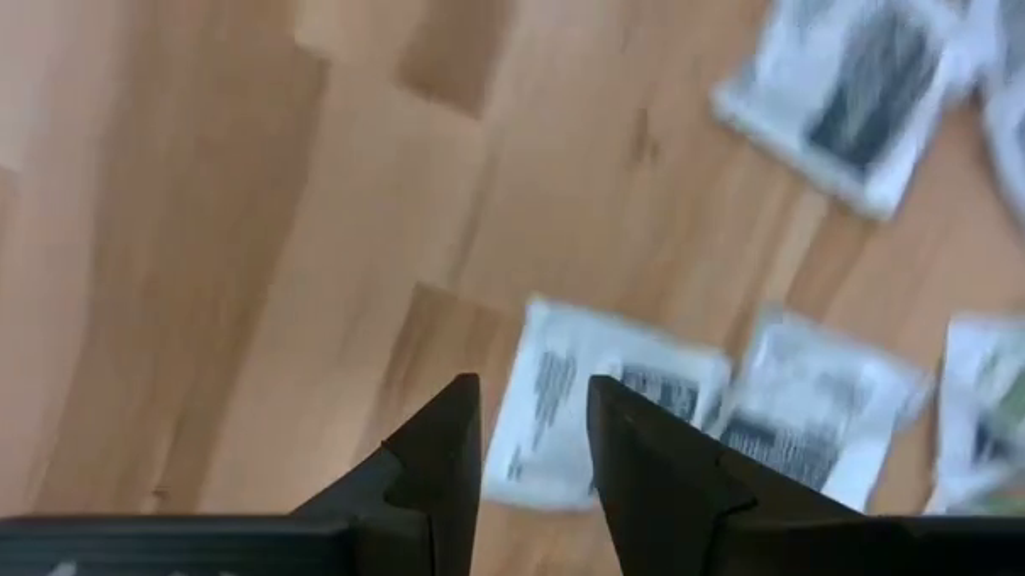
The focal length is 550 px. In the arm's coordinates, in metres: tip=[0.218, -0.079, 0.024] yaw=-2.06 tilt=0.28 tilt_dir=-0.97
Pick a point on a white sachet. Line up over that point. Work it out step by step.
White sachet: at (556, 427)
Spot straight below the gripper: (516, 377)
Offset right in the image ≈ 0.010 m
Offset up in the image ≈ -0.013 m
Image right, in the arm's axes = (cos(yaw), sin(yaw)) = (cos(-2.06), sin(-2.06)) = (-0.470, -0.883)
Image up, in the arm's axes = (-sin(yaw), cos(yaw)) = (0.883, -0.470)
Move = offset right × image right + offset up × image up = 0.010 × (-0.470, -0.883) + (-0.013) × (0.883, -0.470) = (-0.016, -0.003) m
New position = tip + move = (0.218, -0.079) + (-0.016, -0.003) = (0.202, -0.082) m
Distance to move = √((-0.016)² + (-0.003)²) = 0.016 m
Already lined up (within 0.02 m)? 0.016 < 0.02, so yes
